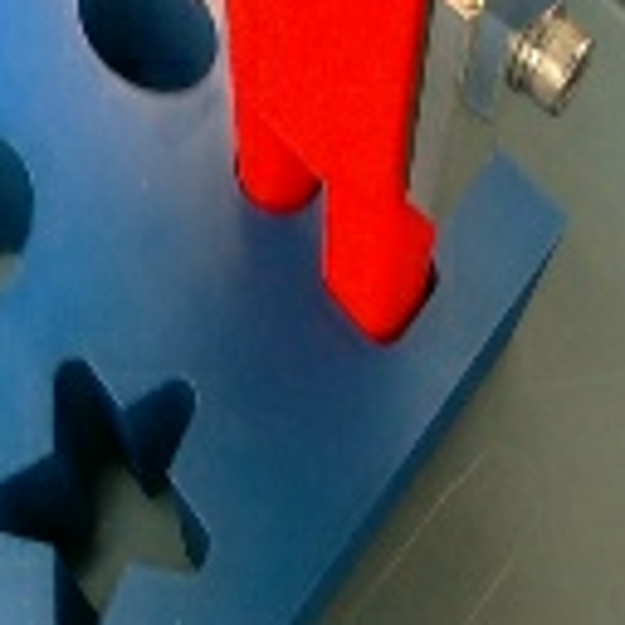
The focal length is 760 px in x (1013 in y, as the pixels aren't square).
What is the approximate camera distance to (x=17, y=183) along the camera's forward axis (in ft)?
0.616

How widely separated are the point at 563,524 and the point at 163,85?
0.151m

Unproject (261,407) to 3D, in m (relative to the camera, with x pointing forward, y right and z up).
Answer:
(0.161, -0.011, -0.015)

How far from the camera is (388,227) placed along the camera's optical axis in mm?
141

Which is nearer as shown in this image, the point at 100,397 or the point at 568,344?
the point at 100,397

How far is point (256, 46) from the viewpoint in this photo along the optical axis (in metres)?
0.139

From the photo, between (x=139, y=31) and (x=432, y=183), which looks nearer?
(x=432, y=183)

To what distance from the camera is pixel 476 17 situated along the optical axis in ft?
0.328

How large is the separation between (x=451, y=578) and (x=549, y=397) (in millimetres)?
49

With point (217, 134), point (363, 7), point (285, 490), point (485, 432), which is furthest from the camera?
point (485, 432)

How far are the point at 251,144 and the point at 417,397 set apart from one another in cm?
5.4

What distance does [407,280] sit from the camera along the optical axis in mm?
156

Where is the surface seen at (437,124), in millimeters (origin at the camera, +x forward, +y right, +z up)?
(115, 19, 21)

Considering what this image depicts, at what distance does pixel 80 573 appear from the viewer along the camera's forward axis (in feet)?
0.632

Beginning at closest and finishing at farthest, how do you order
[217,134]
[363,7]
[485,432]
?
[363,7] → [217,134] → [485,432]

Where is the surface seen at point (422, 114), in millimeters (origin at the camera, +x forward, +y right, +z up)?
(117, 17, 23)

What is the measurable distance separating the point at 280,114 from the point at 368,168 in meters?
0.022

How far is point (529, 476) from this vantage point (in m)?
0.212

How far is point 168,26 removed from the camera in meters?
0.219

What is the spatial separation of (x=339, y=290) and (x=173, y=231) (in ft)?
0.131

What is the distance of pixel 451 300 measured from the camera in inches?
6.88

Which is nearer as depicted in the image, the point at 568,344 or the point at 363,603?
the point at 363,603

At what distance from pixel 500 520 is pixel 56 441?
116 millimetres
